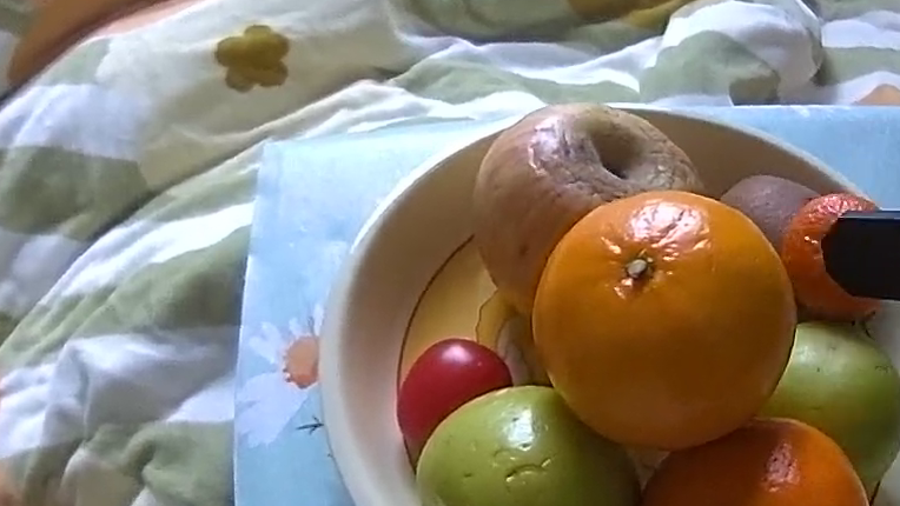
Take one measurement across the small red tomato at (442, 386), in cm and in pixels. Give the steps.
Actual span ≈ 3.4 cm
Edge pixels: (397, 421), (491, 349)
Span in pixels = √((491 − 397)² + (421 − 349)²) = 118 px
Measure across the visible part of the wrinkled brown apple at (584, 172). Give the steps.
Actual span ≈ 6.5 cm
Edge pixels: (477, 248), (651, 126)
Span in pixels = √((651 − 477)² + (248 − 126)²) = 213 px
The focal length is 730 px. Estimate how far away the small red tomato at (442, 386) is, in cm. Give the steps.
Depth = focal length × actual span / span in pixels = 730 × 3.4 / 118 = 21.0 cm
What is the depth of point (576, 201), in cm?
18.9
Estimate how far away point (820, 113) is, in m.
0.320
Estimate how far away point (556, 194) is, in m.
0.191
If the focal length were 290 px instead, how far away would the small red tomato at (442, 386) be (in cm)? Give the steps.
Depth = focal length × actual span / span in pixels = 290 × 3.4 / 118 = 8.4 cm
